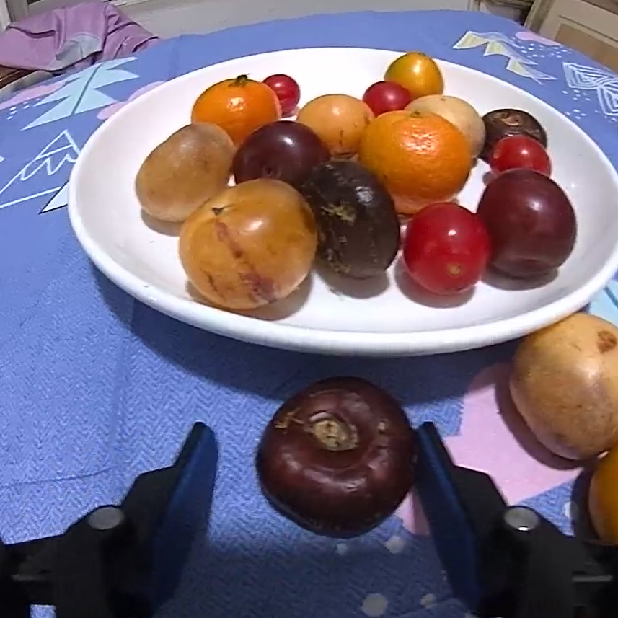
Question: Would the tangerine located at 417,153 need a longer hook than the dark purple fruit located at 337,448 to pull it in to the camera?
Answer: yes

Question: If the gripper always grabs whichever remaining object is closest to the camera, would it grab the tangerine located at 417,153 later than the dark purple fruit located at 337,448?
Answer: yes

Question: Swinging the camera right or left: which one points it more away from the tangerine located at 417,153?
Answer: left

